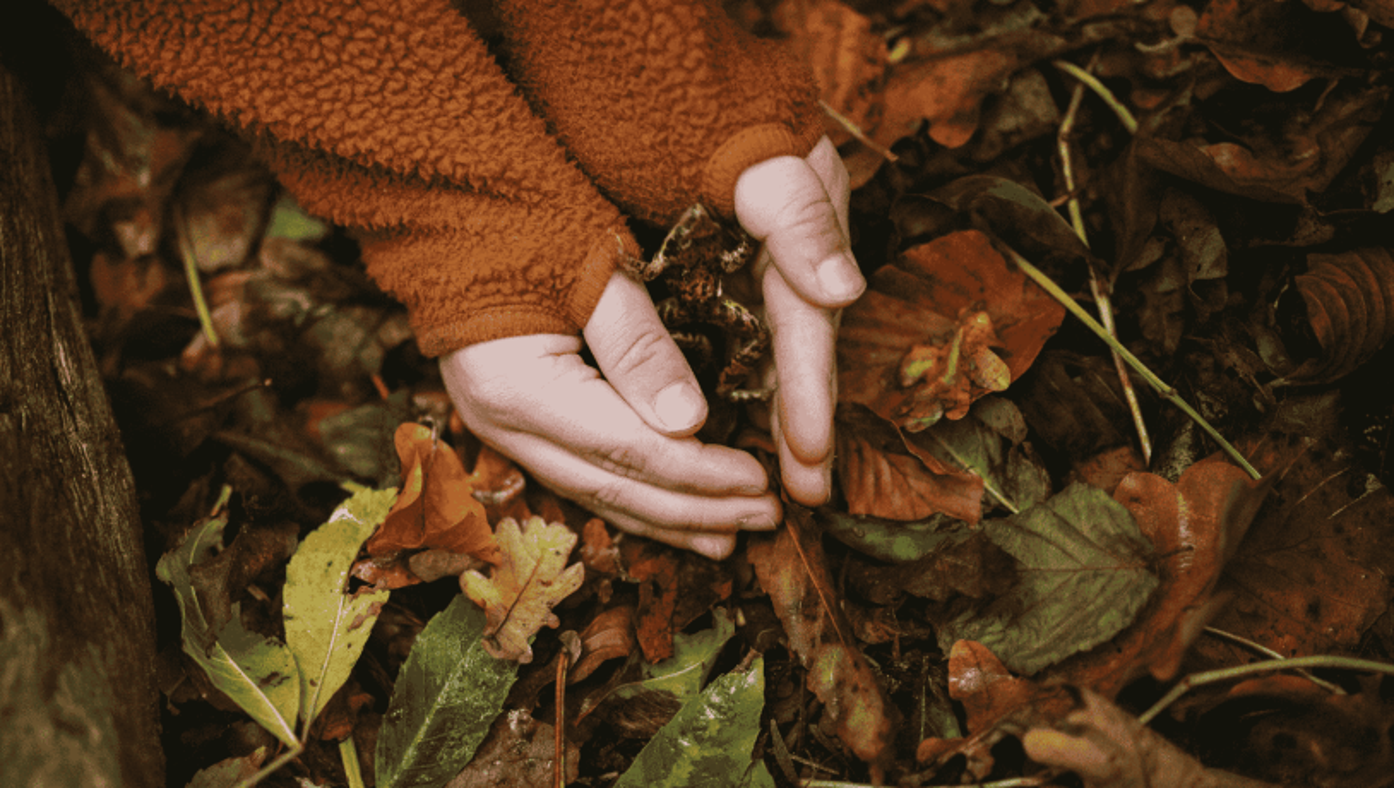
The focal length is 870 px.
(1) 0.5 m — is the dry brown leaf at (x=824, y=636) closer than that to the camera?
Solution: yes
(2) What depth does the camera see the twig at (x=1093, y=278) at?
Solution: 0.292 m
(3) Of the spot at (x=636, y=21) and the spot at (x=249, y=297), which has the smaller depth?
Solution: the spot at (x=636, y=21)
(4) Distance between the dry brown leaf at (x=824, y=636) and the twig at (x=1093, y=278) please
Solution: 0.150 m
